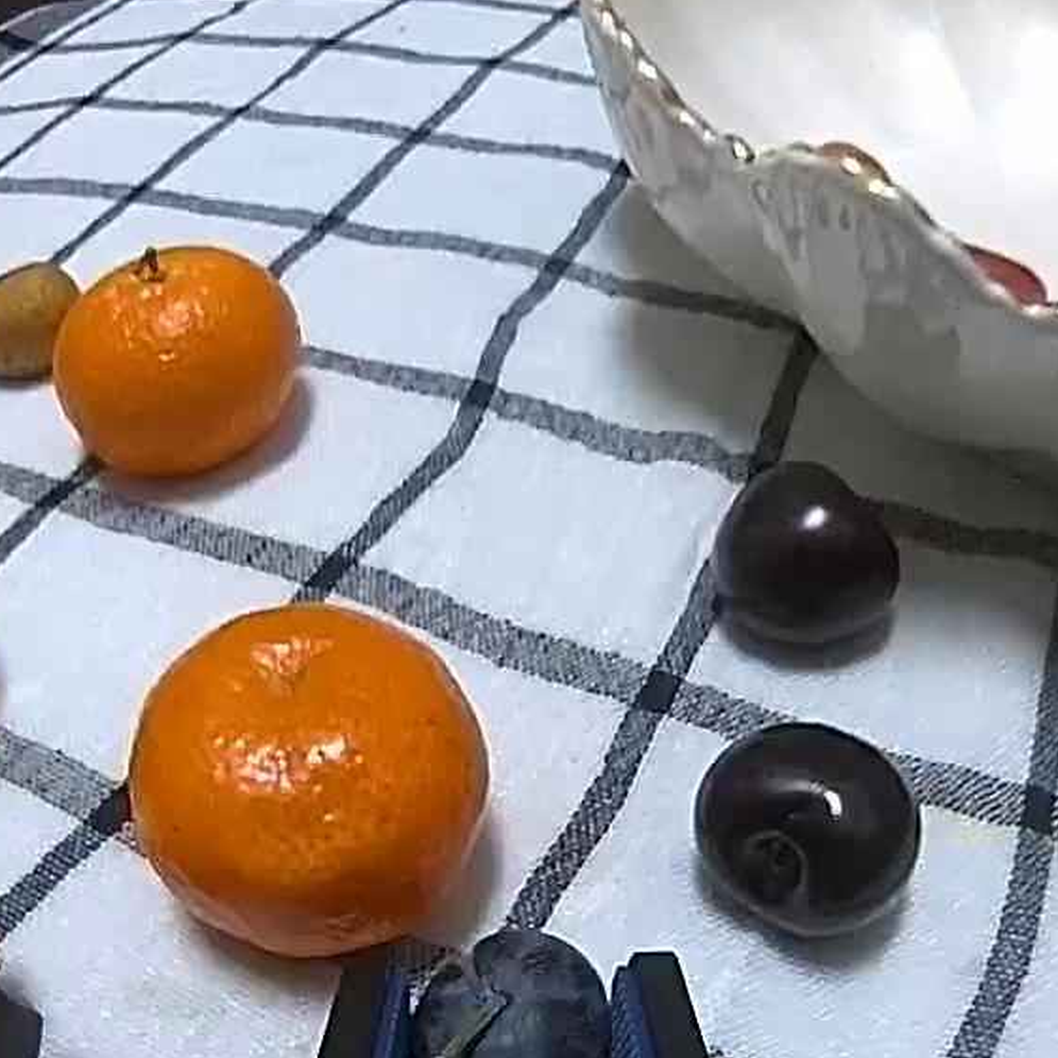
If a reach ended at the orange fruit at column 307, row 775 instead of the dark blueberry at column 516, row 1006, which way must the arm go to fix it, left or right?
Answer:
Right
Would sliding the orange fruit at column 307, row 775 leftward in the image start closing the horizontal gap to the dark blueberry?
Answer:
No
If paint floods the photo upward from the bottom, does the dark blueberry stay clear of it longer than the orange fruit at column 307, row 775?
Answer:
No
